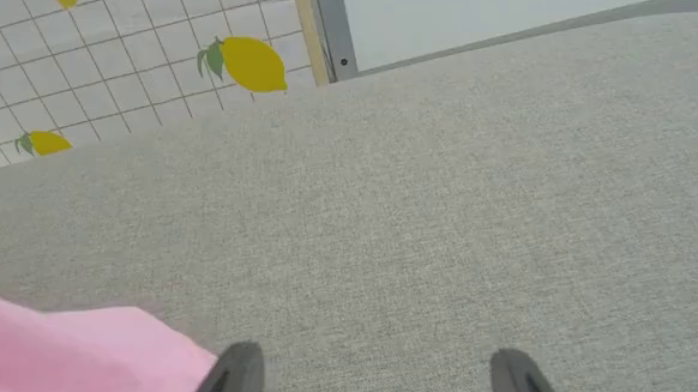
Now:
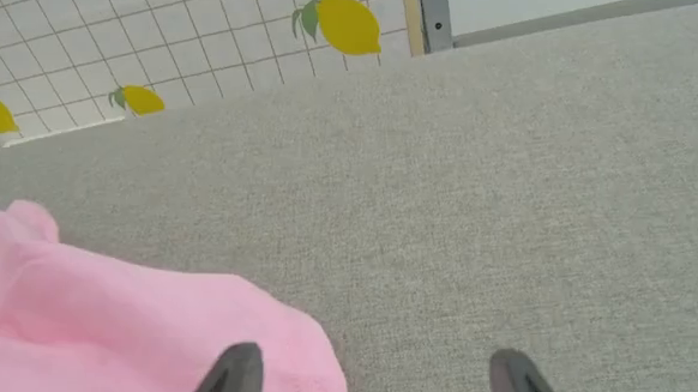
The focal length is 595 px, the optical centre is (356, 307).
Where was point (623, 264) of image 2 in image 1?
[467, 270]
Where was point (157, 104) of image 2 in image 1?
[62, 147]
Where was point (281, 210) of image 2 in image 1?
[157, 241]
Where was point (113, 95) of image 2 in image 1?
[19, 141]
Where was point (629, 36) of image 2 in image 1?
[488, 64]
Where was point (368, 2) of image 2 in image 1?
[271, 42]
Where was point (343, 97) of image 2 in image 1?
[225, 131]
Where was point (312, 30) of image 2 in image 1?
[218, 70]
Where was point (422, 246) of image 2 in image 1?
[288, 266]
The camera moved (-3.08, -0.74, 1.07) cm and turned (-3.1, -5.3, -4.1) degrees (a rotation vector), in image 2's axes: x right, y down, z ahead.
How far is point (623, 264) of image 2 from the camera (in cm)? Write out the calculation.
Match in image 1: (467, 270)
Lens distortion: small
Without the rotation = (467, 270) rotated by (3.1, 5.3, 4.1) degrees = (529, 247)
Parallax in x = 529 - 623 = -94 px
Pixels from centre = 529 - 356 = 173 px
Depth = (focal length * move right - pixels from centre * move ahead) / parallax = (595 * (-3.08) - 173 * 1.07) / (-94) = (-1832.6 - 185.11) / (-94) = -2017.71 / (-94) = 21.5 cm
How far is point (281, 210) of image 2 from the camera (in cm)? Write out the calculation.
Match in image 1: (157, 241)
Lens distortion: small
Without the rotation = (157, 241) rotated by (3.1, 5.3, 4.1) degrees = (221, 198)
Parallax in x = 221 - 281 = -60 px
Pixels from centre = 221 - 356 = -135 px
Depth = (focal length * move right - pixels from centre * move ahead) / parallax = (595 * (-3.08) - (-135) * 1.07) / (-60) = (-1832.6 - (-144.45)) / (-60) = -1688.15 / (-60) = 28.1 cm
